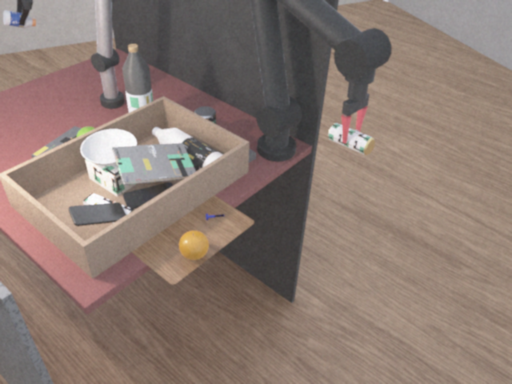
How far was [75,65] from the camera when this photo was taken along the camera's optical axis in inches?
83.27

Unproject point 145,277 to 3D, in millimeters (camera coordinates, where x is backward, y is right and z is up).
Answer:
(-2398, -543, -418)

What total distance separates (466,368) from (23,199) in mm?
1862

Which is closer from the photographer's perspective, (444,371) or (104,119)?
(104,119)

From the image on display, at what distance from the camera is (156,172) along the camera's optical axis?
55.32 inches

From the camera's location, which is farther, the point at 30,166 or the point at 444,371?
the point at 444,371

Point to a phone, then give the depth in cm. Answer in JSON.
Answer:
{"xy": [96, 214], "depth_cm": 130.7}

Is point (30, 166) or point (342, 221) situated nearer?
point (30, 166)

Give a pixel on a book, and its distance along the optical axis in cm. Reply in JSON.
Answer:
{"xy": [153, 162], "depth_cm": 143.0}

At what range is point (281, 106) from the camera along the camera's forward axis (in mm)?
1551

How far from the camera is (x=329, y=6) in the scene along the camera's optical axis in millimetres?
1288

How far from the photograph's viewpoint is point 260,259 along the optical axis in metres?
2.311

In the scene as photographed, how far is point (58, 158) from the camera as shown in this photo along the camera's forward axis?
147.5 cm

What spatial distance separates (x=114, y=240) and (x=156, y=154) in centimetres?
32.3

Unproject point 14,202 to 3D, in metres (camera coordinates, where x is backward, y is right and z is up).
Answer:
(-1.396, -0.691, -0.031)

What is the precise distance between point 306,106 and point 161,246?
2.264 ft

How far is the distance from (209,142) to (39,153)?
1.782 ft

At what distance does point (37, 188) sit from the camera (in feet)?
4.802

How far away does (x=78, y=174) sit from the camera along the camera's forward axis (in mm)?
1554
